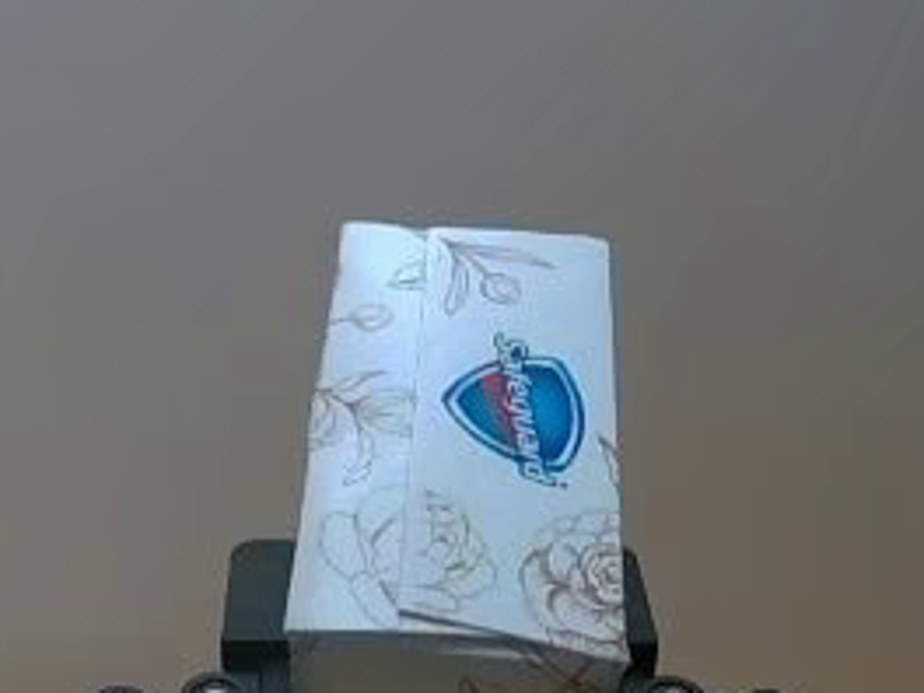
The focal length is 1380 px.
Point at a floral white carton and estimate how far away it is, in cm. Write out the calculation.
Pixel: (456, 589)
Endpoints: (299, 553), (621, 553)
Size in pixels = 621 − 299 = 322 px
Physical size ≈ 3.6 cm
Distance = focal length × physical size / size in pixels = 1380 × 3.6 / 322 = 15.4 cm
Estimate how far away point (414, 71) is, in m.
0.36
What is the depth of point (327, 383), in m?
0.16
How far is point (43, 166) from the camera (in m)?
0.38
